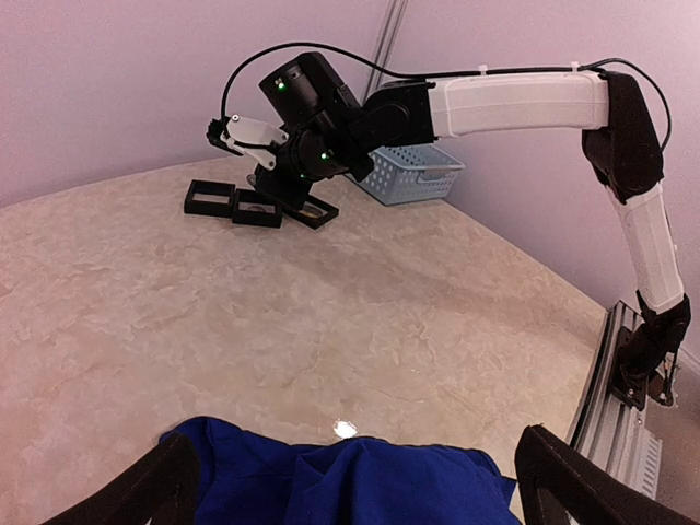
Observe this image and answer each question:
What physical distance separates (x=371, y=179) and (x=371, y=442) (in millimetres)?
540

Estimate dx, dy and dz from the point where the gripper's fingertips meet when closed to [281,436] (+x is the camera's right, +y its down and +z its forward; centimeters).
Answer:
(-5.5, 9.2, 19.4)

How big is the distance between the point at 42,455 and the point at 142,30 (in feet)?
1.808

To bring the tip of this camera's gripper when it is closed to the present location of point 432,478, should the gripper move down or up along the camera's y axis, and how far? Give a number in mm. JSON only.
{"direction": "down", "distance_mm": 79}

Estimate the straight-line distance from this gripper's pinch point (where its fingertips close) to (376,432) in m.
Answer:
0.242

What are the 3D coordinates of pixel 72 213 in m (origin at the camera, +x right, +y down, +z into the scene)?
(-0.382, -0.062, 0.433)

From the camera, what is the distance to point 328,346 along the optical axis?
1.255ft

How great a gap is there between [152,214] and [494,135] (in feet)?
2.157

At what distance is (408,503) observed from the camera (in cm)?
18.3

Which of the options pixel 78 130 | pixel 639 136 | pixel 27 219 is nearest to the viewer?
pixel 639 136

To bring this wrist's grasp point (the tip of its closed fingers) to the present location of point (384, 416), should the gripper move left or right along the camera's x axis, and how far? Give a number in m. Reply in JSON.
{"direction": "right", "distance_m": 0.032}

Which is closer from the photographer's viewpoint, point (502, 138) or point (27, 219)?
point (27, 219)

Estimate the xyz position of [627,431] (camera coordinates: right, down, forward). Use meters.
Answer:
(0.352, 0.218, 0.362)

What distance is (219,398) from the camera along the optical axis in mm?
299

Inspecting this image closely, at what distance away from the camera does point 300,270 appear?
469 mm

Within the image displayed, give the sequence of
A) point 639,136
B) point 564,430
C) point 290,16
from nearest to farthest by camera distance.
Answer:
point 639,136 < point 564,430 < point 290,16

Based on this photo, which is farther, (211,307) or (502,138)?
(502,138)

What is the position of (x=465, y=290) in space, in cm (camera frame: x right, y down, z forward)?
(16.6, 4.5, 53.0)

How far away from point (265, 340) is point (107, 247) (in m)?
0.236

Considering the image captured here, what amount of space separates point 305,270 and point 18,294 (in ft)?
1.138

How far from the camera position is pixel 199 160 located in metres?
0.666

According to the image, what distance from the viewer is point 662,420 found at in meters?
0.386

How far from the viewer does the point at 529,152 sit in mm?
691

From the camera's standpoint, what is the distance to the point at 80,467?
8.13 inches

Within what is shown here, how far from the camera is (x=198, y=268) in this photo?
422 mm

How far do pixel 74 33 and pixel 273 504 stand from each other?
0.598m

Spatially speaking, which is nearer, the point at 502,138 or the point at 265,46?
the point at 265,46
